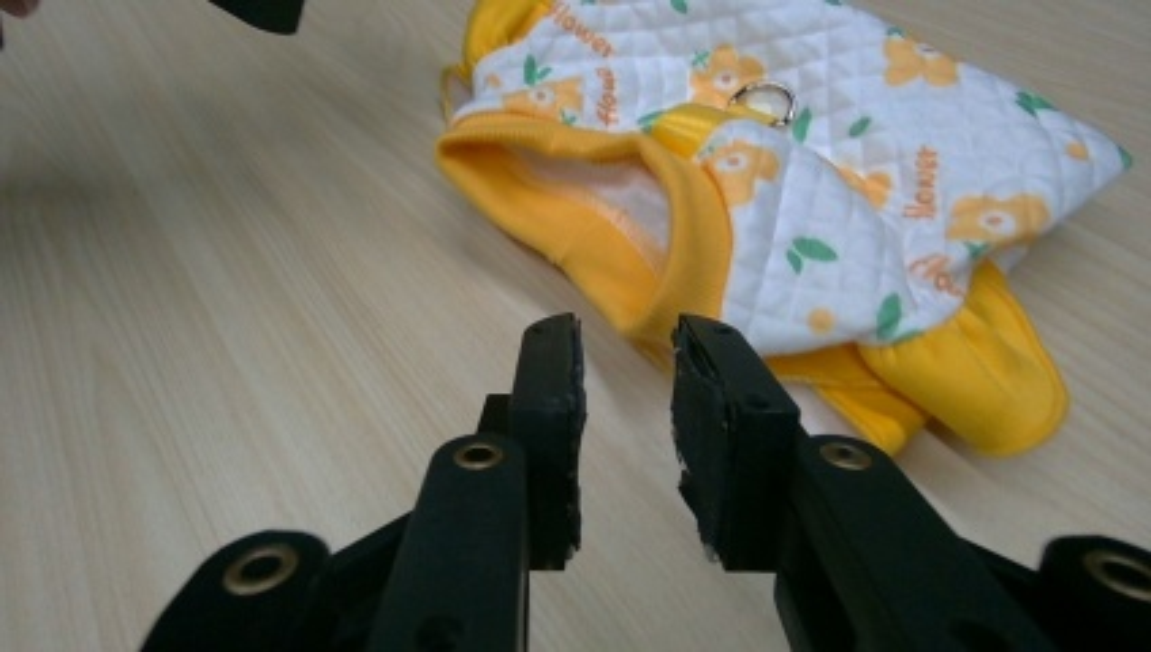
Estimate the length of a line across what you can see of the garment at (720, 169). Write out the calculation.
Actual size ≈ 22.0 cm
Edges: (458, 67), (1006, 282)
Size in the image = √((1006 − 458)² + (282 − 67)²) = 589 px
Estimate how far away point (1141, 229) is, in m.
0.208
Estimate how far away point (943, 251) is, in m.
0.170
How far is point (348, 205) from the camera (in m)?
0.246
